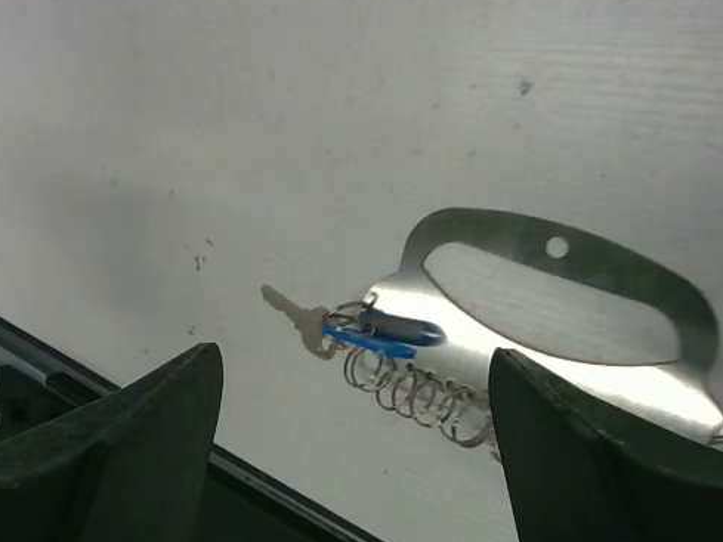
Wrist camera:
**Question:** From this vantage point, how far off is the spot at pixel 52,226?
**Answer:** Around 40.7 centimetres

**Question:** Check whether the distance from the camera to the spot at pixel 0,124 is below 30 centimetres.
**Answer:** No

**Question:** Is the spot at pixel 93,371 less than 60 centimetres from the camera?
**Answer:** Yes

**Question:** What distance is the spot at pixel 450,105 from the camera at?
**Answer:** Around 23.3 centimetres

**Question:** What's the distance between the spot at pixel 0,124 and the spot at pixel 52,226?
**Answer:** Around 8.9 centimetres

